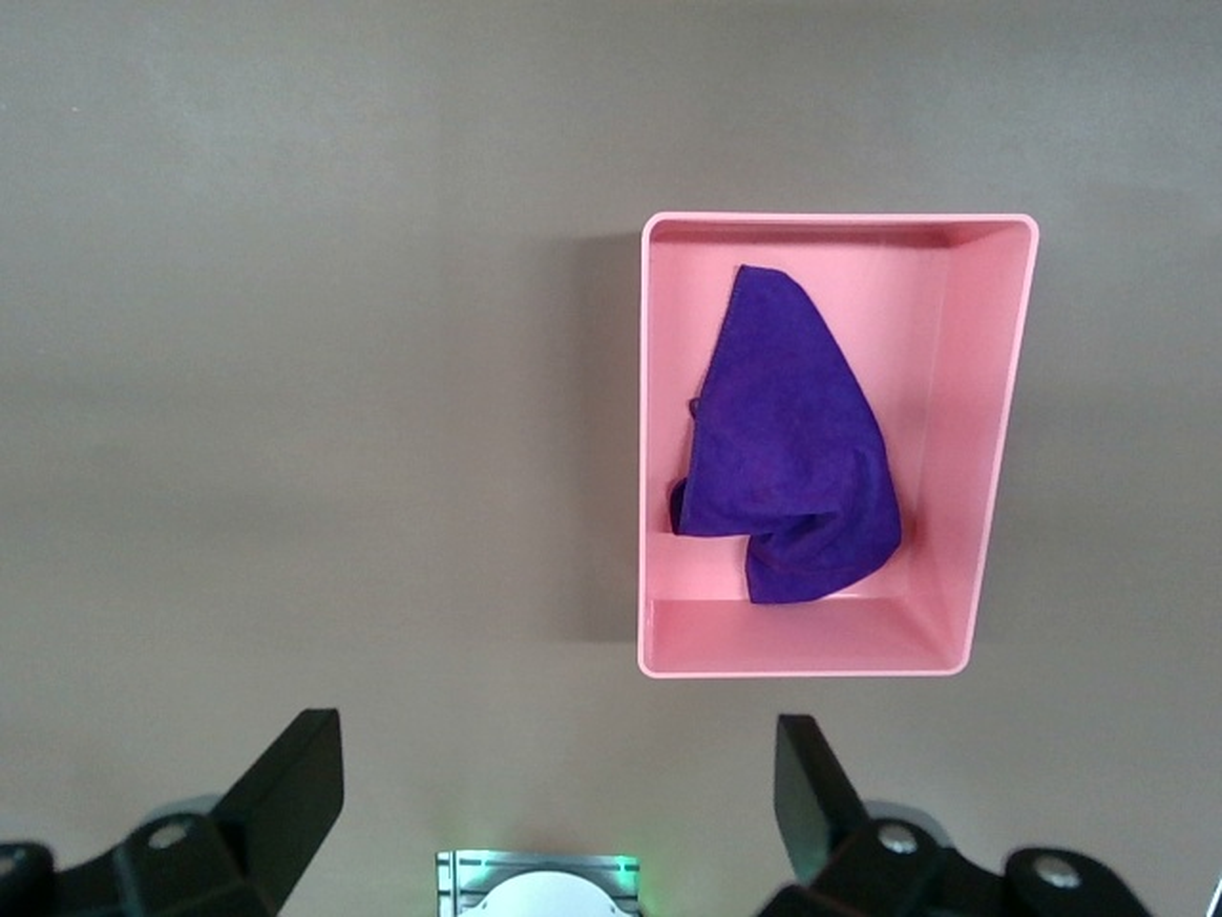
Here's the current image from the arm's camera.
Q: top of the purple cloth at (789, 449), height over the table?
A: It reaches 2.2 in.
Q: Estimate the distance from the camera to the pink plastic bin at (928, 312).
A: Approximately 21.8 in.
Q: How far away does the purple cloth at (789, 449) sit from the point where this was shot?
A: It's 21.4 in away.
